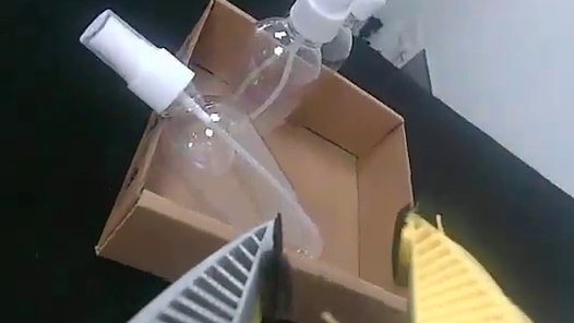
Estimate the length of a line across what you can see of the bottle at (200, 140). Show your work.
Actual size ≈ 3.7 cm
Edges: (173, 161), (239, 112)
Size in the image = √((239 − 173)² + (161 − 112)²) = 82 px
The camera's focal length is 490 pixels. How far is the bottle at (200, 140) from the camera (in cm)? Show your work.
Distance = focal length × actual size / size in the image = 490 × 3.7 / 82 = 22.1 cm
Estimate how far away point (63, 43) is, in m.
0.27
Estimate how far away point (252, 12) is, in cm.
40.6
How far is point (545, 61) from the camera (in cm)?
98.1
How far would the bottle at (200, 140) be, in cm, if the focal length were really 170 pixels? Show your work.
Distance = focal length × actual size / size in the image = 170 × 3.7 / 82 = 7.7 cm
